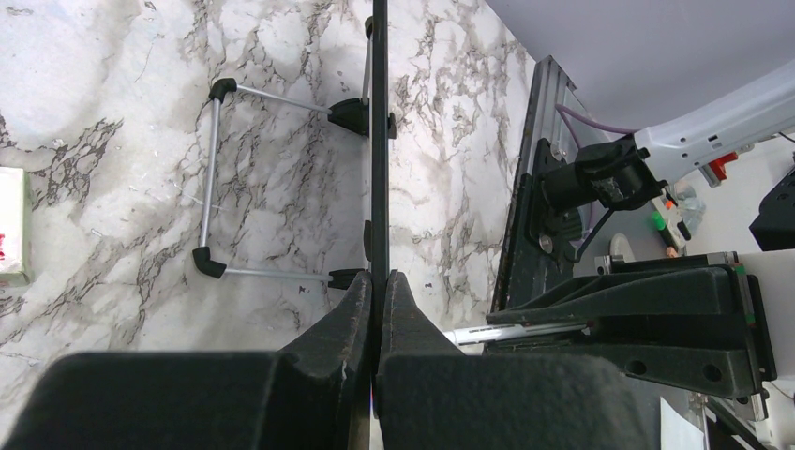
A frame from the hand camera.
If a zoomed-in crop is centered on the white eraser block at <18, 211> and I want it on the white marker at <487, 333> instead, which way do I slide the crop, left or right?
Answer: Right.
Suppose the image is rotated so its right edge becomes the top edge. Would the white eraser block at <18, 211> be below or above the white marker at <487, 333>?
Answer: Below.
